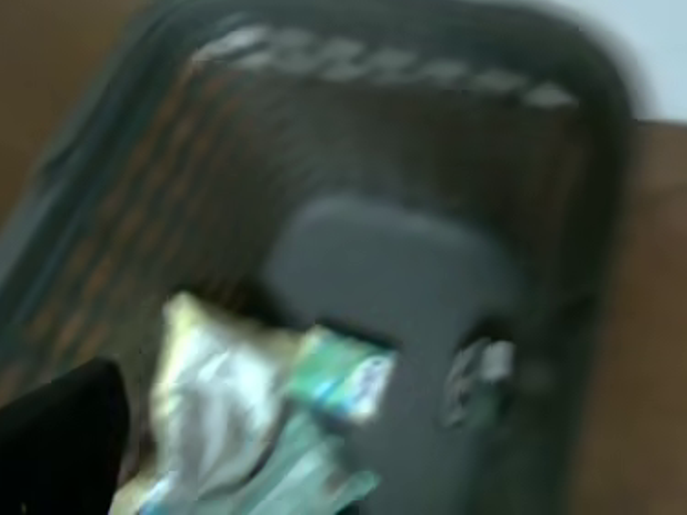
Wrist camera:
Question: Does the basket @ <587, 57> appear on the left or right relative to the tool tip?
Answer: right

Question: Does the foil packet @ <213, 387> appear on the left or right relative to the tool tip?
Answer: left

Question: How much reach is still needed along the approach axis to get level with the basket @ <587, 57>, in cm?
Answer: 24.2

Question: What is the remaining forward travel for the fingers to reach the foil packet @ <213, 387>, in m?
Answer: 0.229

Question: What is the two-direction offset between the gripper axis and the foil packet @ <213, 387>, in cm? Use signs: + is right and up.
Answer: (-13.1, -22.7)

